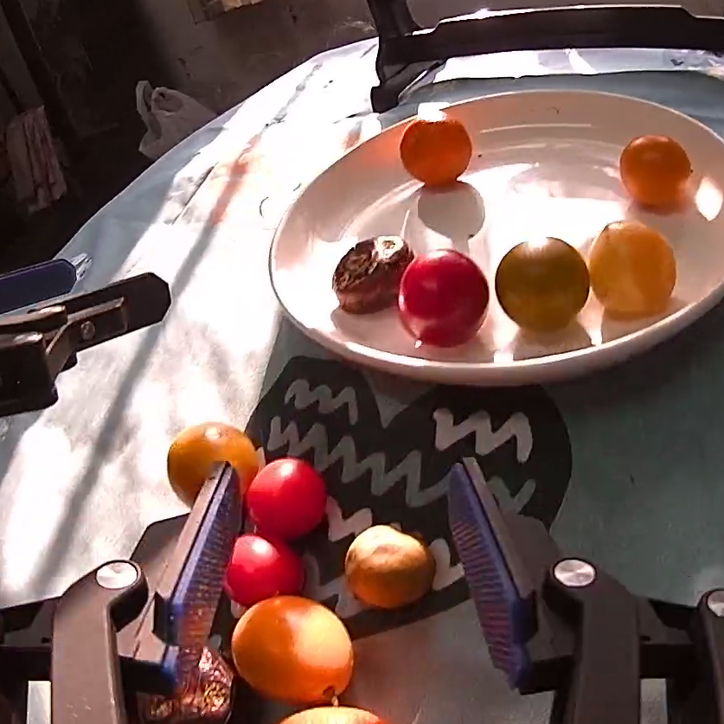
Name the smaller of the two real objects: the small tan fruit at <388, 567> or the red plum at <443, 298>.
The small tan fruit.
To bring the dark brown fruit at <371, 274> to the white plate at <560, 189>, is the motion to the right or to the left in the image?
Right.
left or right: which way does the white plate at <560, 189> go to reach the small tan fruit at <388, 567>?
Left.
